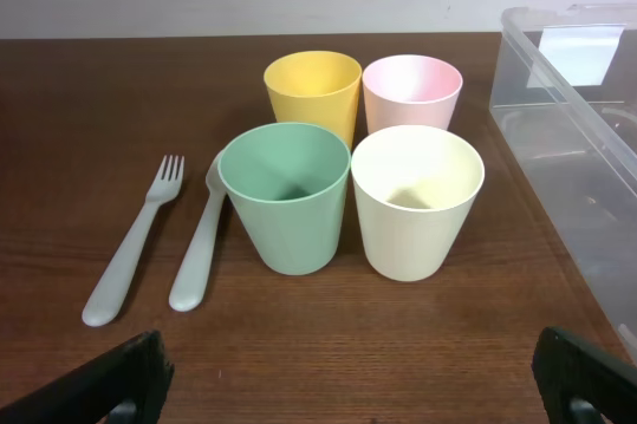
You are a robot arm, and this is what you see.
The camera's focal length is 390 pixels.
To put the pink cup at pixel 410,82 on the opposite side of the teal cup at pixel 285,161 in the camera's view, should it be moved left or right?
Left.
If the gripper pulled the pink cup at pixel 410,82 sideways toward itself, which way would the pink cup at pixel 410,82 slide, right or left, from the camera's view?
Left.
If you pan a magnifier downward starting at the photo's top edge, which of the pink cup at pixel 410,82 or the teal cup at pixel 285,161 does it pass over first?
The pink cup.
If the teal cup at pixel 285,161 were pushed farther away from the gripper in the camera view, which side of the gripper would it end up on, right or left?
Left.
